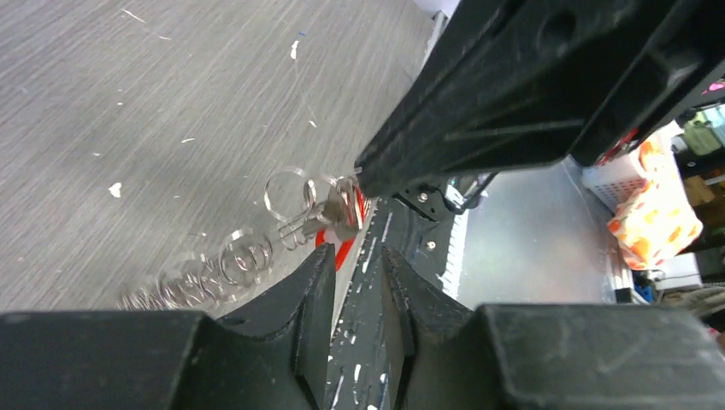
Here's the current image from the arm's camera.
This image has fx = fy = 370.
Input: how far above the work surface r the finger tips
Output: The drop is 155 millimeters.
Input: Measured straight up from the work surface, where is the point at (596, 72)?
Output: Its height is 247 millimeters.
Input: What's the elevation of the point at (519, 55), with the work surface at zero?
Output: Its height is 240 millimeters.
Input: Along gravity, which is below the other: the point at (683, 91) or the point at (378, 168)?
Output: The point at (378, 168) is lower.
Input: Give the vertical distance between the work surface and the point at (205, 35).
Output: Its height is 0 millimeters.
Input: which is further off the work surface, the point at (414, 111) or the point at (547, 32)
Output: The point at (547, 32) is higher.
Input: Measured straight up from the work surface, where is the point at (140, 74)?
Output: It's 0 millimeters up.
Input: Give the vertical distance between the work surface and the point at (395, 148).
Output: Its height is 195 millimeters.
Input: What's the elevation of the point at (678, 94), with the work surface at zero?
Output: Its height is 259 millimeters.
